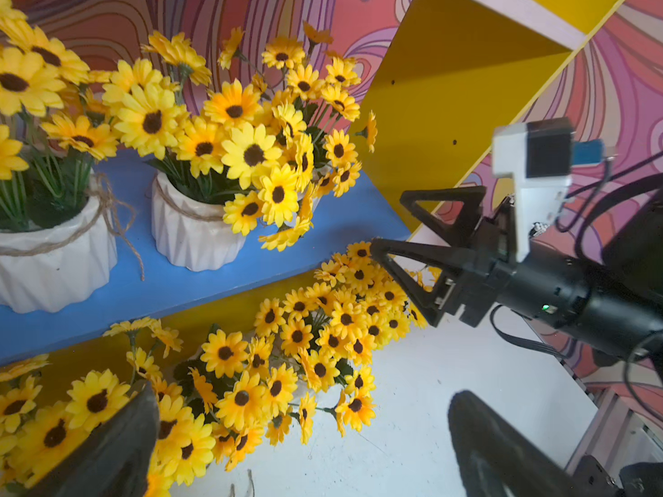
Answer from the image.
The sunflower near [226, 355] sits 6.8 inches from the gripper's fingertips.
The white pot near [199, 244] appears at a camera distance of 10.3 inches.
The lateral shift required before the jaws line up with the white pot near [199, 244] is 3.5 inches left.
